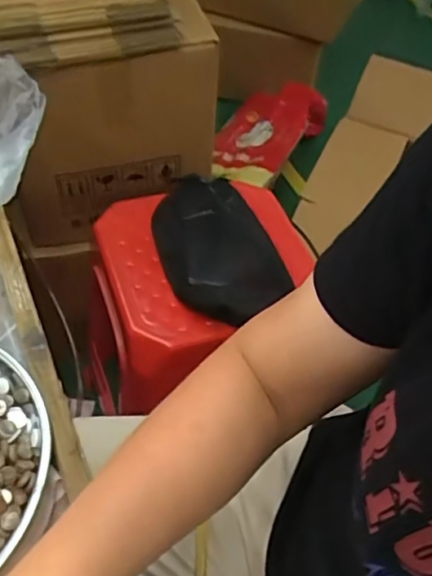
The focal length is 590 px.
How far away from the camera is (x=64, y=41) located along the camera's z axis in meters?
0.74

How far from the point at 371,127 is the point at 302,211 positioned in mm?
303

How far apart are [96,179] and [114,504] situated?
2.243 ft

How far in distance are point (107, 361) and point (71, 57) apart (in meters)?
0.61

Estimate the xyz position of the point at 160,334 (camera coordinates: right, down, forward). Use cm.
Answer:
(-7.0, 5.9, 73.9)

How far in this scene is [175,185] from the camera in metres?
0.84

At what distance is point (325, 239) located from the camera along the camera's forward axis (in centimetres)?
125.8

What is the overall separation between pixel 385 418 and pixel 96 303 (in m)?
0.86

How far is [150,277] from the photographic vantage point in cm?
79.9

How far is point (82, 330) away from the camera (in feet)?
3.66

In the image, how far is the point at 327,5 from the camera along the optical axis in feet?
4.92

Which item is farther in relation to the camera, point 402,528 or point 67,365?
point 67,365

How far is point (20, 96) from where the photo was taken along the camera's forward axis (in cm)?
55.3

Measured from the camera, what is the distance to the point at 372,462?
0.971 ft

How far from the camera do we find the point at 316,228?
1.27 m

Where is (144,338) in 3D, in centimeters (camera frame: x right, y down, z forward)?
(-9.0, 6.5, 73.9)

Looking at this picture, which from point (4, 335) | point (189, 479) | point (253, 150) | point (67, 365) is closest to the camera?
point (189, 479)

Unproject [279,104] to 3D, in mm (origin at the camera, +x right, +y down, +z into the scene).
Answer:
(169, -485, 1603)

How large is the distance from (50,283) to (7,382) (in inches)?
23.36

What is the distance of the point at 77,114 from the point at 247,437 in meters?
0.60

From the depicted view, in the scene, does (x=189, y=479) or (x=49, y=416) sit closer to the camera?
(x=189, y=479)

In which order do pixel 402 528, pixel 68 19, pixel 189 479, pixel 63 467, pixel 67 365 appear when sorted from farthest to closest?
pixel 67 365
pixel 68 19
pixel 63 467
pixel 189 479
pixel 402 528
